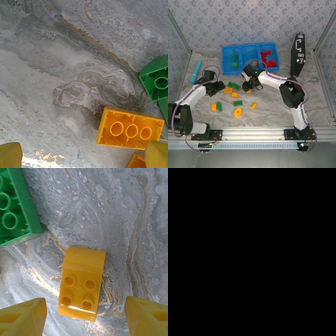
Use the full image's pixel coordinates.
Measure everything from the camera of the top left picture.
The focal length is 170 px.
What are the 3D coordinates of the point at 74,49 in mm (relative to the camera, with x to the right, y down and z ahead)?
(-8, -30, 146)

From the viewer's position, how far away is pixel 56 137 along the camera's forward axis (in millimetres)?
150

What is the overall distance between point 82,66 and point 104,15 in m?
0.050

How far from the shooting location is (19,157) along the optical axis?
0.089 metres

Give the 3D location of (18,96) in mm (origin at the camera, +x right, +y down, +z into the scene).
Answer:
(-54, 10, 136)

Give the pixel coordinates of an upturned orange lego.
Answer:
[130,127]

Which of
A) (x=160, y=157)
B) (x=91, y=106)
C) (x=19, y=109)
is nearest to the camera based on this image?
(x=160, y=157)

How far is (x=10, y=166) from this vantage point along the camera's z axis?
0.079 meters

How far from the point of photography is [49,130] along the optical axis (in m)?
0.147

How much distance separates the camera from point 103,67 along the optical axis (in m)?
0.157

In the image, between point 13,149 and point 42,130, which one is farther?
point 42,130

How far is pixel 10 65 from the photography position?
131 mm

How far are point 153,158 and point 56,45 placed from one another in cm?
10.8

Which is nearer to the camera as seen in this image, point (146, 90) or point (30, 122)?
point (30, 122)

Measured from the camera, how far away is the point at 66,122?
152mm

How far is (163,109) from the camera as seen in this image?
17.5 centimetres

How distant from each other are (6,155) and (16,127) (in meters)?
0.066

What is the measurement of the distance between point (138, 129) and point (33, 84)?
0.335ft
